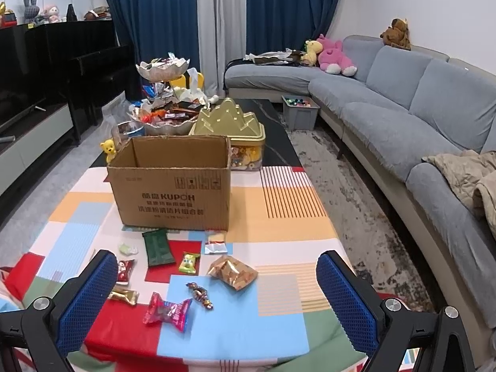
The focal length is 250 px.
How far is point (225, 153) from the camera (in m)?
0.567
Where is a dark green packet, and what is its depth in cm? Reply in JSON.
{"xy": [157, 246], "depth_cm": 46.7}
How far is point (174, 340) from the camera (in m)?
0.313
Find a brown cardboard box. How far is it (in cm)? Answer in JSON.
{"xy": [168, 182], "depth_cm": 44.4}
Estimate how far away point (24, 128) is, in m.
1.289
